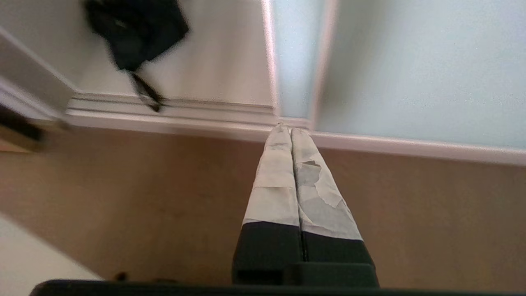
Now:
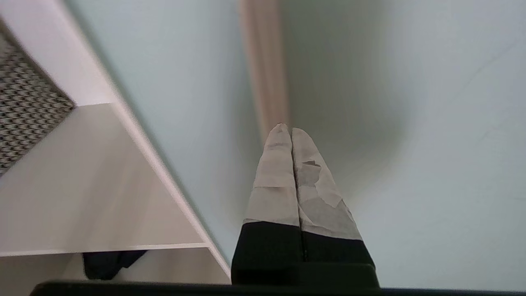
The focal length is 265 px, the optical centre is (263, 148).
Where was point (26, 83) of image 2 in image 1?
out of view
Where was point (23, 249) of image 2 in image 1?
out of view
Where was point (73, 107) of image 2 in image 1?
out of view
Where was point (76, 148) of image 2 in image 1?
out of view
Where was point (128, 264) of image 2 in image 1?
[151, 58]
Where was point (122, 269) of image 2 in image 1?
[146, 62]
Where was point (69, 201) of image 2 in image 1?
out of view
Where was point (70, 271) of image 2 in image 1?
[98, 63]
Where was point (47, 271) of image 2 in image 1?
[77, 55]
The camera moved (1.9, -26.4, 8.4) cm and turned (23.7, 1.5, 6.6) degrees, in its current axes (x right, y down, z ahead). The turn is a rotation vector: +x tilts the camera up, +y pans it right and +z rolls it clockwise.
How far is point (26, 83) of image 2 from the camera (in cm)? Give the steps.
Match in image 1: out of view, so can't triangulate
Depth by eye ≈ 68.3 cm
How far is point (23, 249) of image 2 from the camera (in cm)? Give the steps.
Match in image 1: out of view, so can't triangulate
Depth by eye ≈ 50.6 cm
